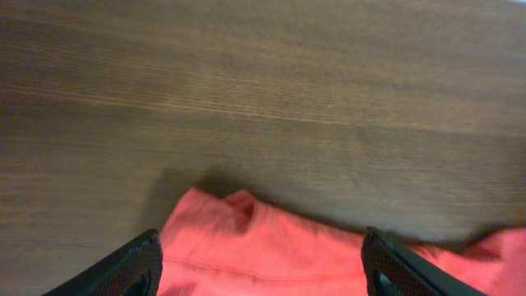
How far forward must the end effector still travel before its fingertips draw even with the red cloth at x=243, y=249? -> ~6.5 cm
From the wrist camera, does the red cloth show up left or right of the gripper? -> left
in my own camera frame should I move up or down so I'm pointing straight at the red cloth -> down
